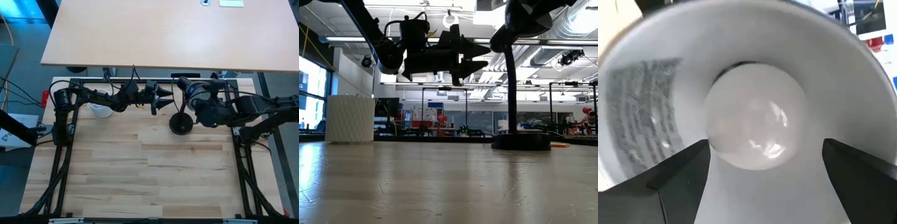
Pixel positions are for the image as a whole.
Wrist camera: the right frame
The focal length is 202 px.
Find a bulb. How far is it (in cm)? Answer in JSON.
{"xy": [756, 123], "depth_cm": 12.1}
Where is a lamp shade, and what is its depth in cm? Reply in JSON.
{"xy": [658, 124], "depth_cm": 11.8}
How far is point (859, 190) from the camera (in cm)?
7.7
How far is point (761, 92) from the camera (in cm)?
12.3
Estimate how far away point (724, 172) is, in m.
0.139
